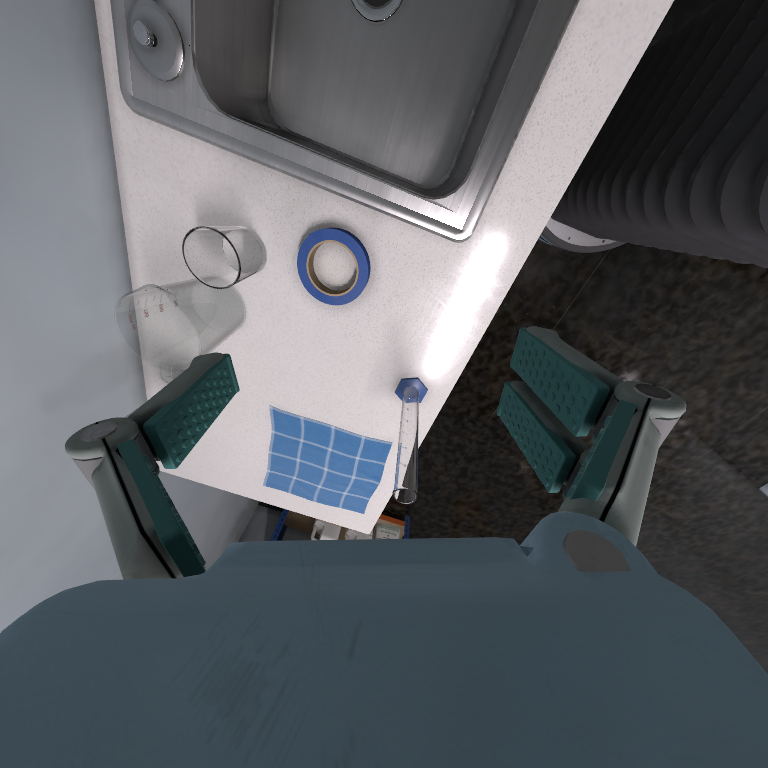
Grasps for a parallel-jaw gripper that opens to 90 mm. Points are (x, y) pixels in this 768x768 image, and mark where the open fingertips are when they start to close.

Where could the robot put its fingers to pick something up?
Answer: [[309, 227], [326, 252]]

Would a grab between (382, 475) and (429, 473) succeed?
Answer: Yes

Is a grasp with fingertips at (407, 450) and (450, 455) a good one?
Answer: No

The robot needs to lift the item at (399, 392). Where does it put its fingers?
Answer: [[386, 473], [426, 476]]

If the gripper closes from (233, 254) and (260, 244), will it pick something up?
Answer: Yes

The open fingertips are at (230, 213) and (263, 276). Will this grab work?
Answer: No

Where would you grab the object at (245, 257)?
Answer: [[226, 219], [254, 281]]

